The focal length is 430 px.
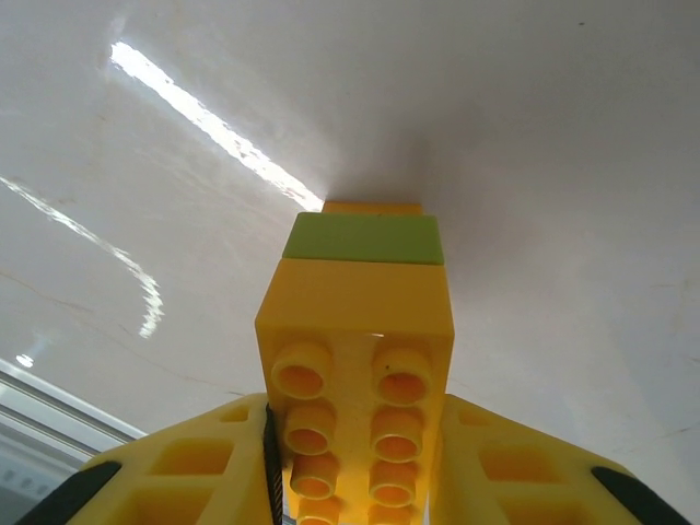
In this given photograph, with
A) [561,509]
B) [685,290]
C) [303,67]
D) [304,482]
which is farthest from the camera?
[685,290]

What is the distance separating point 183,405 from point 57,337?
0.065 metres

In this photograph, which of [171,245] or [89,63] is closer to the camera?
[89,63]

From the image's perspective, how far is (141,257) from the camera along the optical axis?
16.1cm

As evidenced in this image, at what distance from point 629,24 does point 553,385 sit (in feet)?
0.432

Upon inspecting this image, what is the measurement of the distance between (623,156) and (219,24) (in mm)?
119

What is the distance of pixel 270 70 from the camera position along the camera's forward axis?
0.391ft

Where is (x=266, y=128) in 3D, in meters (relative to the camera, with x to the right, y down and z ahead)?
(-0.024, -0.040, 0.129)

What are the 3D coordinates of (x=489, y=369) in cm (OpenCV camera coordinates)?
(5.8, 4.3, 17.5)

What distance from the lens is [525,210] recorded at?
0.134 metres

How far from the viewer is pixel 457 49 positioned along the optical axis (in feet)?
0.366

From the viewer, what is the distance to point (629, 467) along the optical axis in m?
0.202

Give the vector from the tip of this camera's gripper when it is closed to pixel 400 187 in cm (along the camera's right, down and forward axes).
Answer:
(1.5, -5.7, 4.1)

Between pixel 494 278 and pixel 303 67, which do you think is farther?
pixel 494 278

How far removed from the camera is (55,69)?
125 mm

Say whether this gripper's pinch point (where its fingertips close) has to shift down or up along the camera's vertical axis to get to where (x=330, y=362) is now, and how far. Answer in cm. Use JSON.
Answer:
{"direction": "up", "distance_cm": 1.7}

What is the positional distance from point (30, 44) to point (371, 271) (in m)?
0.122

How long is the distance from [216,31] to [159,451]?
0.341 feet

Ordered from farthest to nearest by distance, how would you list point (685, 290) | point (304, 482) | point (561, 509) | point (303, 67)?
point (685, 290), point (303, 67), point (304, 482), point (561, 509)

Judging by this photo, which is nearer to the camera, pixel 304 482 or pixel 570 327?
pixel 304 482

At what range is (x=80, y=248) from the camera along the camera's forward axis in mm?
162

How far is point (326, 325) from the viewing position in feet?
0.232

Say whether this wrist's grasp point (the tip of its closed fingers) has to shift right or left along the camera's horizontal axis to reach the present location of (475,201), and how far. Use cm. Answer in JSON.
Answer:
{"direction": "right", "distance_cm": 3.9}

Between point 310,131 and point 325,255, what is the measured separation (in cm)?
5.6

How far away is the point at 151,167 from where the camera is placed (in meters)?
0.140

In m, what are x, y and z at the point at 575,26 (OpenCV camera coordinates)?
(0.057, -0.059, 0.106)

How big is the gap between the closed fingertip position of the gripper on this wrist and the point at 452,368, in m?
0.093
